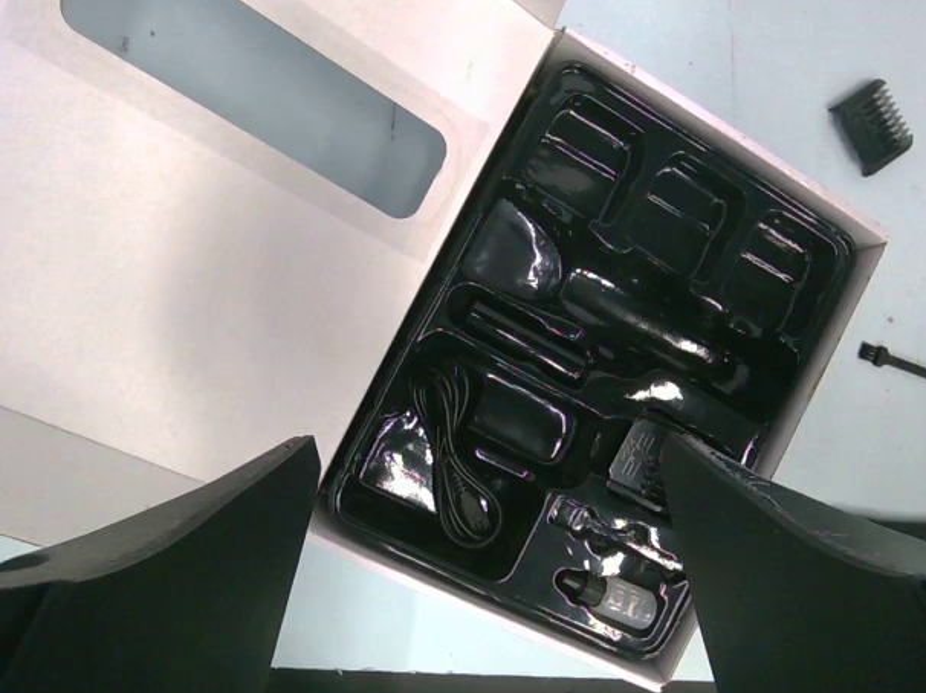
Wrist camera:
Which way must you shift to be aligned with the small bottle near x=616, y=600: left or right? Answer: right
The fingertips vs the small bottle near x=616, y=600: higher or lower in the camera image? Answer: higher
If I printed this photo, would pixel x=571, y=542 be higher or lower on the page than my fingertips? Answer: lower
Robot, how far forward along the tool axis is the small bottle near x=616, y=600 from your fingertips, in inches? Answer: about 0.9 inches
